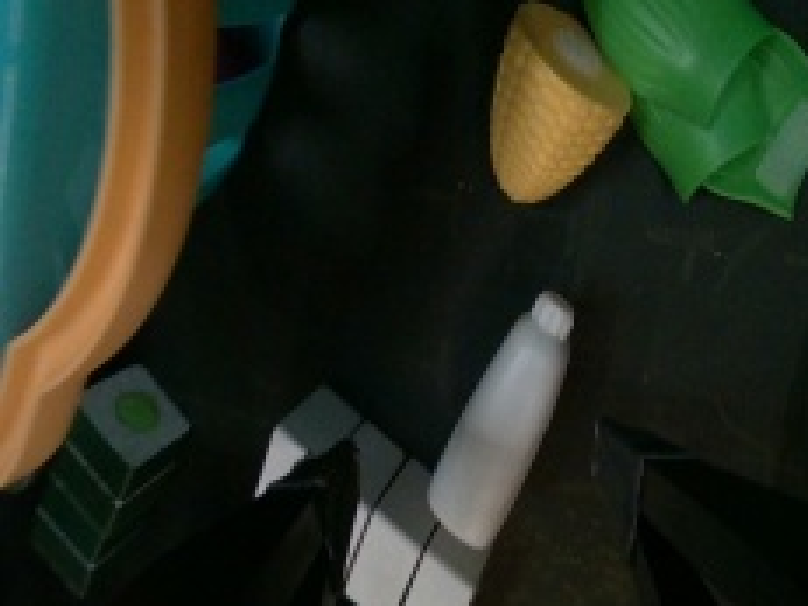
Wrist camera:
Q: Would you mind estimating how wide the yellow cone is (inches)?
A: 1.5 inches.
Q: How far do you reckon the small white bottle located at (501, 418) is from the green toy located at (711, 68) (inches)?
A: 3.8 inches.
